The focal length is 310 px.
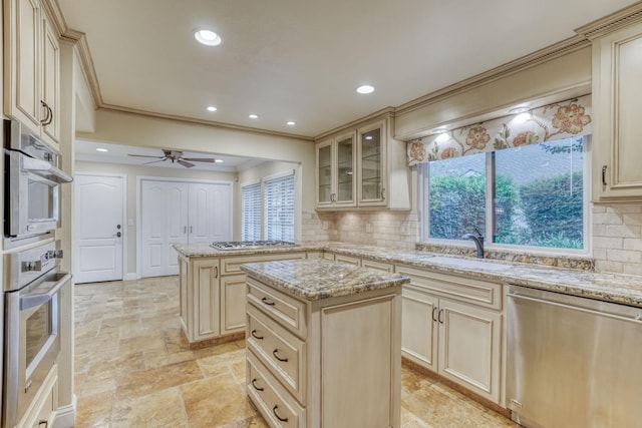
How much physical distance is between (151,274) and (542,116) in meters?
6.70

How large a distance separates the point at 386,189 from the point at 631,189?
1.88 meters

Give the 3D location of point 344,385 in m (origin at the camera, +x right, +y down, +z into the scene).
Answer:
(0.12, 0.85, 1.55)

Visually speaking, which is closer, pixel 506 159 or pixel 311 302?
pixel 311 302

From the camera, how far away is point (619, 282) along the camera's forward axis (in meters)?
1.78

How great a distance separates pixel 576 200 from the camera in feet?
7.43

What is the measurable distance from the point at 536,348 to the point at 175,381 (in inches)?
99.7

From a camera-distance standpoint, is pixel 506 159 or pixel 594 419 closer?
pixel 594 419

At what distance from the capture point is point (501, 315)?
2.00m

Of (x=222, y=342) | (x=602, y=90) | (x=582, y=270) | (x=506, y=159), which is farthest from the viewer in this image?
(x=222, y=342)

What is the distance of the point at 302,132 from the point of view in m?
4.12

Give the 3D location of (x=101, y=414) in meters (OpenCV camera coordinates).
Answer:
(-1.42, 1.30, 2.03)

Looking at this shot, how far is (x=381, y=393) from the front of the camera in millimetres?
1656

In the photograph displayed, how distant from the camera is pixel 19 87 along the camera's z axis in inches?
49.1

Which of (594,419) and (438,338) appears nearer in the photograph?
(594,419)

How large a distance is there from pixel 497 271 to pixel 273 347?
1533mm

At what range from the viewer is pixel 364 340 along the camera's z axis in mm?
1600

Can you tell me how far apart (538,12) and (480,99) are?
2.67 feet

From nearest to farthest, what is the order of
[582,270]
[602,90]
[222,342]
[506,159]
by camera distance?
[602,90]
[582,270]
[506,159]
[222,342]

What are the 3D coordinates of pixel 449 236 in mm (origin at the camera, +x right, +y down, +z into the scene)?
(1291, 221, 3141)

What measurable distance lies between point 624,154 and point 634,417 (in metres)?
1.32

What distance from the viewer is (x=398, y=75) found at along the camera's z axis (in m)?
2.46

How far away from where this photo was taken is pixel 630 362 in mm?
1496
